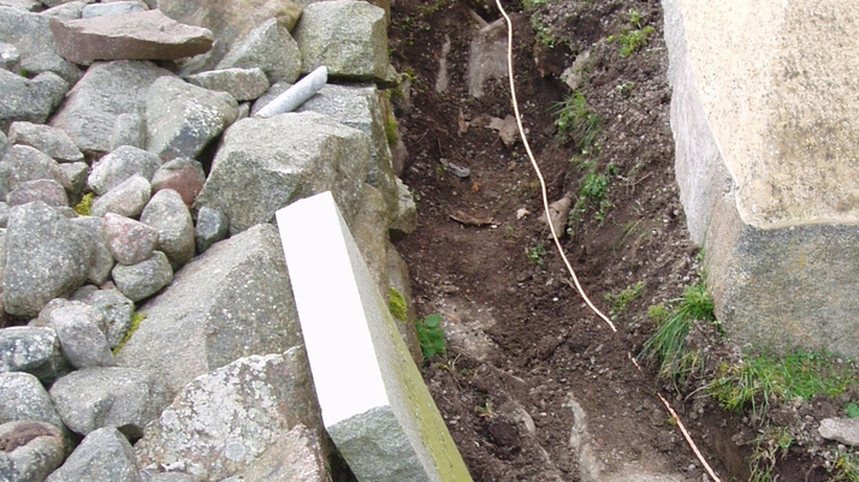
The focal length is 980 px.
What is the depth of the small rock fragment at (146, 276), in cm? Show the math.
Edge pixels: (116, 287), (172, 265)
True size: about 16.5 cm
Size in pixels = sqrt((172 - 116)^2 + (287 - 265)^2) = 60 px
Depth = focal length * true size / size in pixels = 980 * 16.5 / 60 = 269.5 cm
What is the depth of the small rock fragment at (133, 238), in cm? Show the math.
Edge pixels: (104, 238), (158, 238)
True size: about 15.0 cm
Size in pixels = 158 - 104 = 54 px
Depth = focal length * true size / size in pixels = 980 * 15.0 / 54 = 272.2 cm
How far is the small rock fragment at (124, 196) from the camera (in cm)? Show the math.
Edge pixels: (92, 214), (148, 180)
True size: about 19.1 cm
Size in pixels = sqrt((148 - 92)^2 + (214 - 180)^2) = 66 px
Depth = focal length * true size / size in pixels = 980 * 19.1 / 66 = 283.6 cm
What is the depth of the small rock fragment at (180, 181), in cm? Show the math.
Edge pixels: (156, 171), (201, 189)
True size: about 15.0 cm
Size in pixels = sqrt((201 - 156)^2 + (189 - 171)^2) = 48 px
Depth = focal length * true size / size in pixels = 980 * 15.0 / 48 = 306.2 cm
